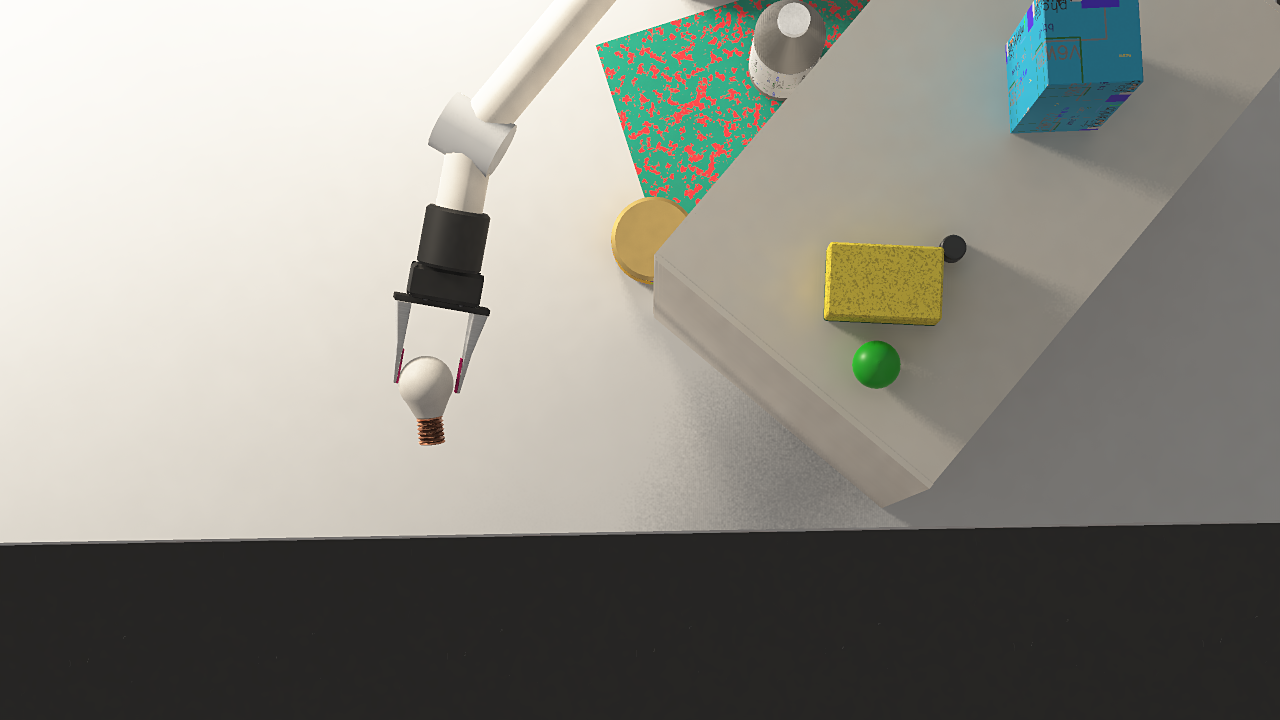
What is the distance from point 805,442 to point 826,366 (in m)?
0.417

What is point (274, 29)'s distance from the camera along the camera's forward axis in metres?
2.578

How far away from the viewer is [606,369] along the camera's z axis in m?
2.544

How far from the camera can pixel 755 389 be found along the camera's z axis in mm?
2431

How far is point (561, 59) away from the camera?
7.671 feet

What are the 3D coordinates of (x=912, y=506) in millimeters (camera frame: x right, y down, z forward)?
(272, 146, 2530)

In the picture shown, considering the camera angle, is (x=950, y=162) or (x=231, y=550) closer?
(x=950, y=162)

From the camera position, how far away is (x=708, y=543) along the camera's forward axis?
335.8cm

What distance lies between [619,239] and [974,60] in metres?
0.508

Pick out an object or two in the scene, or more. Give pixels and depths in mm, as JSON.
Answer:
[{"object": "can", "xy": [643, 235], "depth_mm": 2519}, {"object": "box", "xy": [1072, 64], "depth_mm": 1929}]

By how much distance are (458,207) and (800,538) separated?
3.753 feet

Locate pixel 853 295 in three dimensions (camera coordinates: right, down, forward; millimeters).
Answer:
(175, -53, 2075)

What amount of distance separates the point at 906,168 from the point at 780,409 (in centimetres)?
37.3

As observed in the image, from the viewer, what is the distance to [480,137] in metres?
2.334

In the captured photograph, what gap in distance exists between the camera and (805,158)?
2125 mm

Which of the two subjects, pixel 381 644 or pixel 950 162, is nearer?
pixel 950 162

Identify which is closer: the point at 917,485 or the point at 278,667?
the point at 917,485

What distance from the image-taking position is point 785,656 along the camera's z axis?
334.4cm
